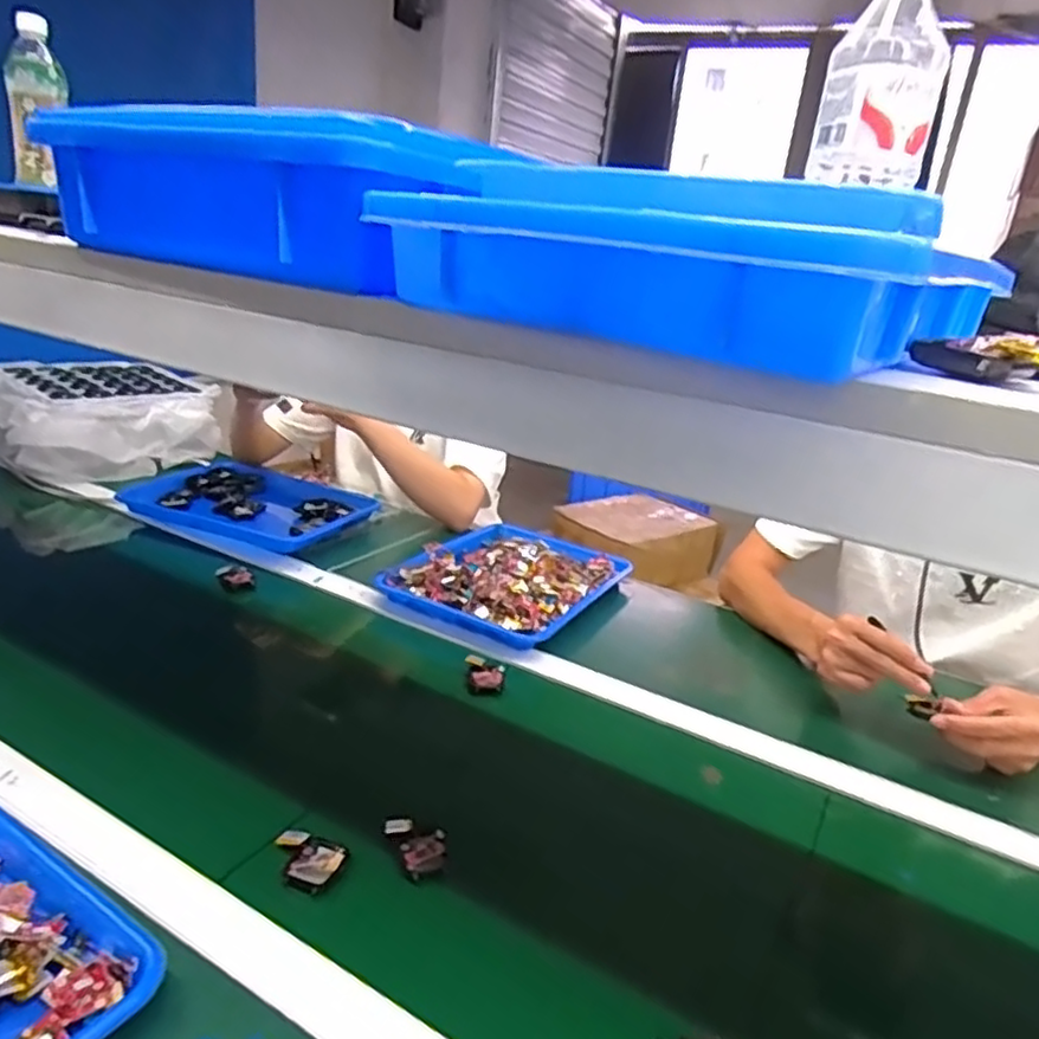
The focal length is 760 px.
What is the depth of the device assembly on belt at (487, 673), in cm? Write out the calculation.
Endpoints: (475, 655), (475, 695)
Real span ≈ 4.3 cm
Apparent span = 695 - 655 = 40 px
Depth = focal length * real span / apparent span = 760 * 4.3 / 40 = 81.7 cm
